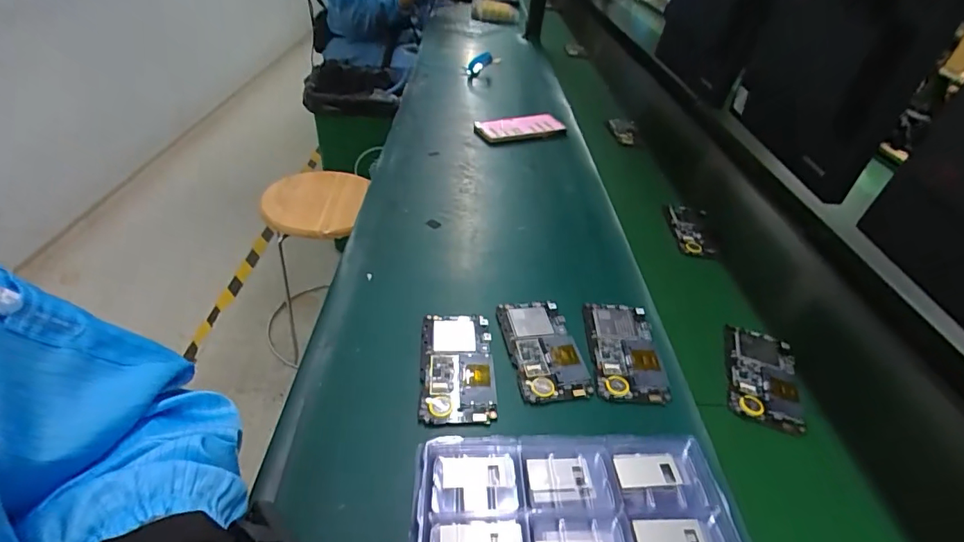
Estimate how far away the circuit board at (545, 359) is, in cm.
47.7
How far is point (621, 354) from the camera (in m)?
0.475
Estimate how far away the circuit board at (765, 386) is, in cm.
48.5
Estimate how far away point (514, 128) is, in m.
0.897
